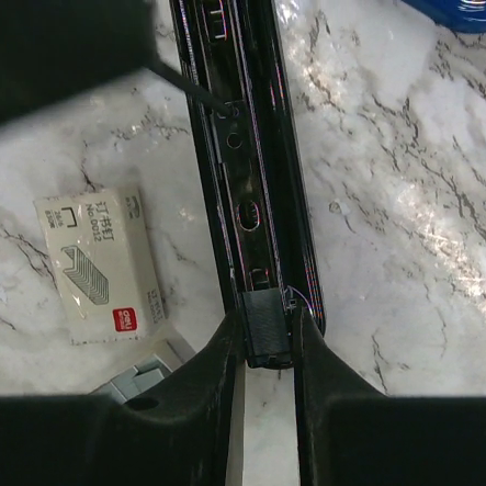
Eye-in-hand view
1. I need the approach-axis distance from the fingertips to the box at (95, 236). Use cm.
Something like 2.2 cm.
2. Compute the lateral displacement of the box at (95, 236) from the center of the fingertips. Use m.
For the box at (95, 236): 0.060 m to the left.
